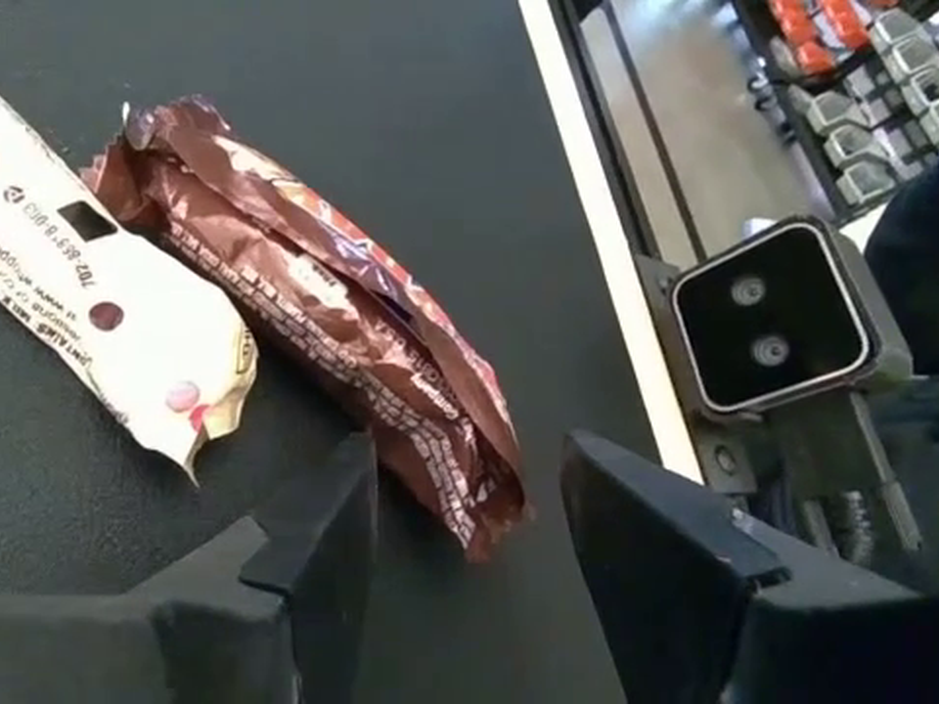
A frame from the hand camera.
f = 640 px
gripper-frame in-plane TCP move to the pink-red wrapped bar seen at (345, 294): left by 2.0cm; up by 3.0cm
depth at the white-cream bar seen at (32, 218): 8.8cm
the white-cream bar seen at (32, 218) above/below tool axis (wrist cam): up by 4.4cm
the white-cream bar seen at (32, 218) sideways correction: left by 6.2cm
